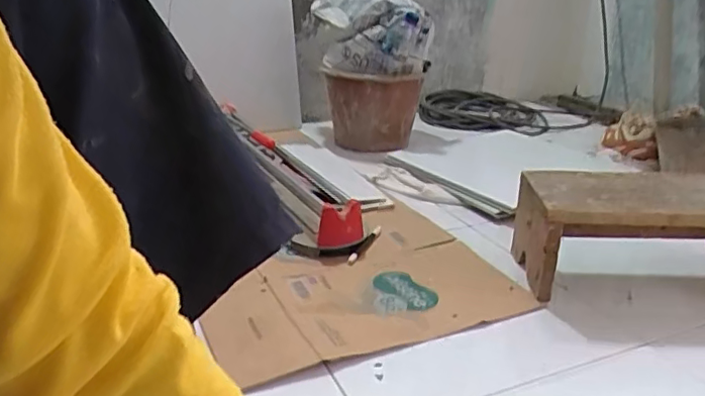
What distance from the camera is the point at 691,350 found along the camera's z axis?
2.484ft

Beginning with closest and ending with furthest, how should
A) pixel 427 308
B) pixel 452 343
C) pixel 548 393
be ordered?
pixel 548 393, pixel 452 343, pixel 427 308

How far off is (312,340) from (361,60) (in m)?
0.91

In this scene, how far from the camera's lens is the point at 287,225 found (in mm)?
443

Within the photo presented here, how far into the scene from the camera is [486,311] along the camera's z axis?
2.675ft

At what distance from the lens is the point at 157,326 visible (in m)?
0.30

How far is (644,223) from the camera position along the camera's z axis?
32.14 inches

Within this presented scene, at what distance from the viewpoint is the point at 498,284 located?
908 mm

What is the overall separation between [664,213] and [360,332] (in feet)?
1.43

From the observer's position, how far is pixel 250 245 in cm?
42.6

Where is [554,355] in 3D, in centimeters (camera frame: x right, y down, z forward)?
(24.9, 19.4, 74.7)

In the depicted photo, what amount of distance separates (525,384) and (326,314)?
27.4 cm

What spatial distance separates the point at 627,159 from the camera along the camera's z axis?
4.732ft

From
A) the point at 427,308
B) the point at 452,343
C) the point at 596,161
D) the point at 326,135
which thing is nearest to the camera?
the point at 452,343

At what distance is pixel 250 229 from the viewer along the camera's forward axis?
0.42m

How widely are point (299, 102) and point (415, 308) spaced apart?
3.432 feet

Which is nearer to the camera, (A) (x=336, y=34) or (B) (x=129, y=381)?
(B) (x=129, y=381)

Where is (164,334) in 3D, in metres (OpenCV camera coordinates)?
(-0.095, 0.069, 0.303)

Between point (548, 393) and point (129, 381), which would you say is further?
point (548, 393)

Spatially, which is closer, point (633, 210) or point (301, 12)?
point (633, 210)

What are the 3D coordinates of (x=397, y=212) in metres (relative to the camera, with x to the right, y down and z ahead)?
(0.083, 0.027, 1.108)

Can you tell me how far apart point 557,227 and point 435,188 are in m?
0.43

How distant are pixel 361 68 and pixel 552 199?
2.548ft
